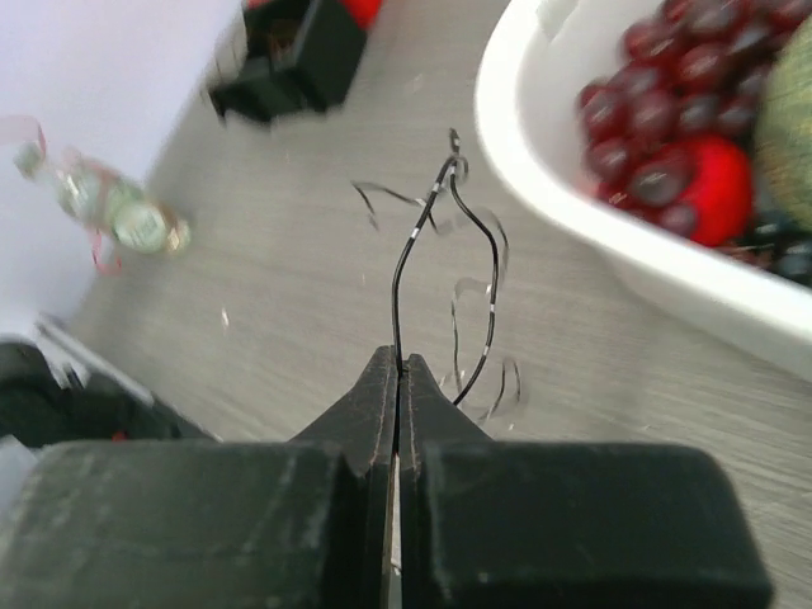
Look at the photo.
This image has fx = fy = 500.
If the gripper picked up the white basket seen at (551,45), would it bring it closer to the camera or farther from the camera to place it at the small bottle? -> Farther
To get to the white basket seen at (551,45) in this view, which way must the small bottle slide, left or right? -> Right
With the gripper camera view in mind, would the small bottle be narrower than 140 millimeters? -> Yes
